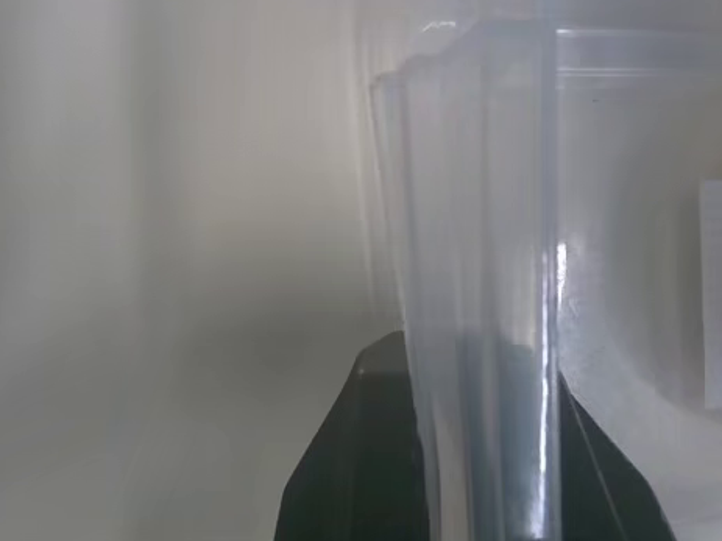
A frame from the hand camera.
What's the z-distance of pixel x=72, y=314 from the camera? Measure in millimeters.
About 100 millimeters.
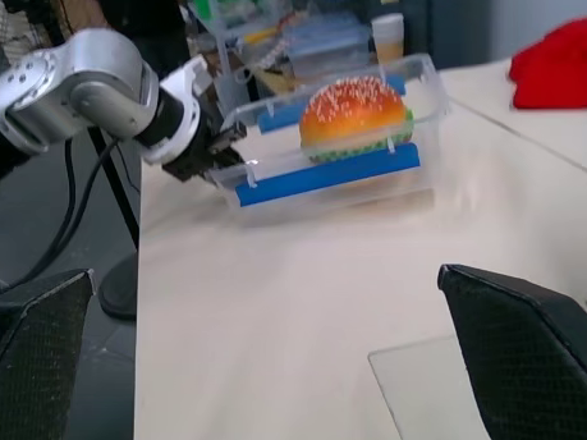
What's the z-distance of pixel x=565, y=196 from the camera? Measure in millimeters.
About 416 millimeters.
